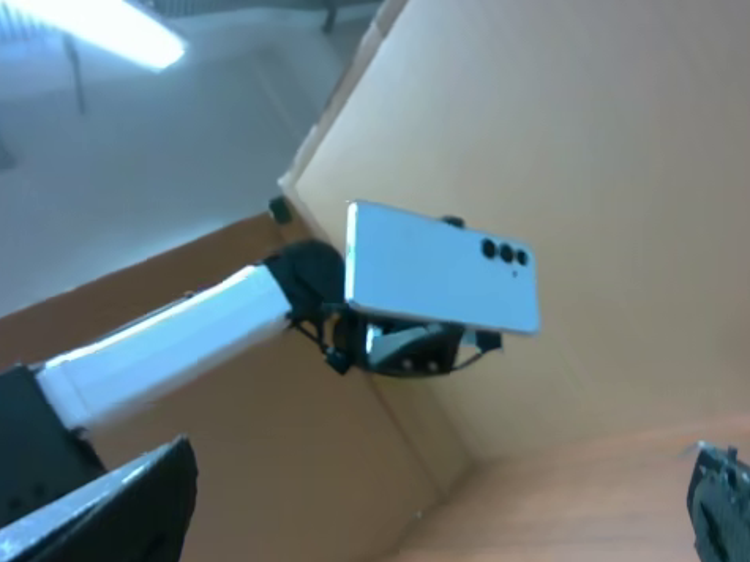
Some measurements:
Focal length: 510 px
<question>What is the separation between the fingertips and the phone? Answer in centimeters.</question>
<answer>23.7 cm</answer>
